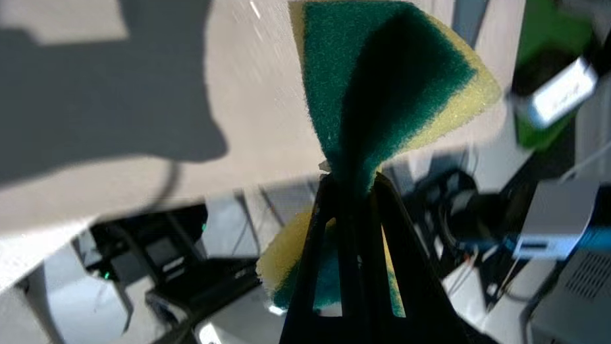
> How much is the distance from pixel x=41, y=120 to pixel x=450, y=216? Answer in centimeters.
52.7
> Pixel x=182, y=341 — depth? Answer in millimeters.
453
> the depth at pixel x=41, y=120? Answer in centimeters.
35.9
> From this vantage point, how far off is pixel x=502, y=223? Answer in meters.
0.559
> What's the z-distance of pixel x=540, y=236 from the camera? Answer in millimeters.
506
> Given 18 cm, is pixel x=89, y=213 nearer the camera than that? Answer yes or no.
no
